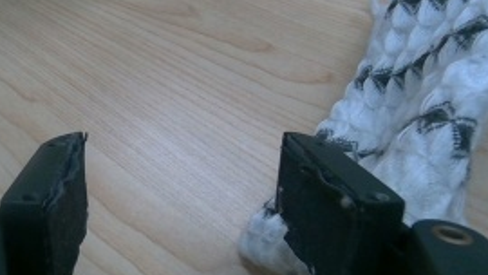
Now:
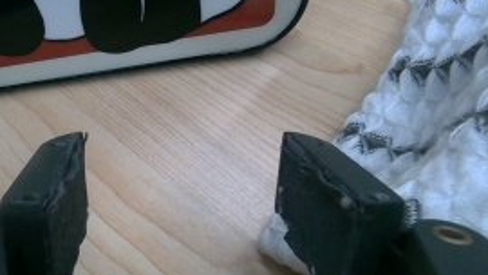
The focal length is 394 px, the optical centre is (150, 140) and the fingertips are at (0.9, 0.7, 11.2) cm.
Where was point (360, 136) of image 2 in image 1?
[329, 142]
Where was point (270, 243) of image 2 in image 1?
[250, 246]
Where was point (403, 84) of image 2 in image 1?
[367, 91]
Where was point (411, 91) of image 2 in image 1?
[374, 98]
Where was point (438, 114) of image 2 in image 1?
[395, 118]
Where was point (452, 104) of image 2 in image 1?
[407, 108]
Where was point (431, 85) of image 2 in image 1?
[390, 92]
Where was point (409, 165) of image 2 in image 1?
[371, 167]
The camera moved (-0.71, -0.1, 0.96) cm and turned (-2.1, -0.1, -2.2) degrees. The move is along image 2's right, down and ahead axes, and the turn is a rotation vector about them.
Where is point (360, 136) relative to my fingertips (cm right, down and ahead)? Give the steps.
In image 1: (329, 142)
Lens distortion: small
Corrected for the turn = (329, 142) rotated by (2.1, 0.1, 2.2) degrees = (330, 134)
Shift in x = 330 - 360 = -30 px
Pixels from centre = 330 - 150 = 180 px
Depth = (focal length * move right - pixels from centre * move ahead) / shift = (394 * (-0.71) - 180 * 0.96) / (-30) = (-279.74 - 172.8) / (-30) = -452.54 / (-30) = 15.1 cm
Right of the camera = (x - centre x) * depth / focal length = (360 - 150) * 15.1 / 394 = 8.0 cm
Down from the camera = (y - centre y) * depth / focal length = (136 - 140) * 15.1 / 394 = -0.2 cm
From the fingertips = (right, down, depth) - fingertips = (8.0, -0.2, 15.1) - (0.9, 0.7, 11.2) = (7.1, -0.9, 3.9) cm
If I closed now, would that point be between the fingertips? no
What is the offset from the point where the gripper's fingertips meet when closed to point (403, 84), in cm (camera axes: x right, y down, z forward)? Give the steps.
In image 1: (367, 91)
Lens distortion: small
Corrected for the turn = (367, 91) rotated by (2.1, 0.1, 2.2) degrees = (371, 85)
Shift in x = 371 - 403 = -32 px
Pixels from centre = 371 - 150 = 221 px
Depth = (focal length * move right - pixels from centre * move ahead) / shift = (394 * (-0.71) - 221 * 0.96) / (-32) = (-279.74 - 212.16) / (-32) = -491.9 / (-32) = 15.4 cm
Right of the camera = (x - centre x) * depth / focal length = (403 - 150) * 15.4 / 394 = 9.9 cm
Down from the camera = (y - centre y) * depth / focal length = (84 - 140) * 15.4 / 394 = -2.2 cm
From the fingertips = (right, down, depth) - fingertips = (9.9, -2.2, 15.4) - (0.9, 0.7, 11.2) = (9.0, -2.9, 4.2) cm
If I closed now, would that point be between the fingertips? no
